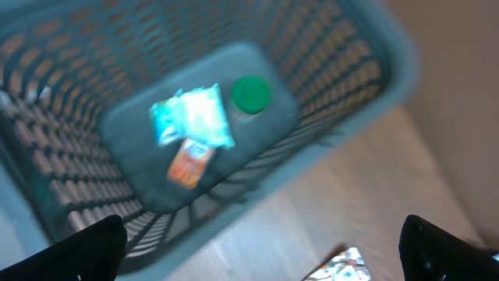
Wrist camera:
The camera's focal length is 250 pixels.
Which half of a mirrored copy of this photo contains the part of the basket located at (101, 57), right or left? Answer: Right.
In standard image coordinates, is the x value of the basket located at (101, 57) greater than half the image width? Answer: No.
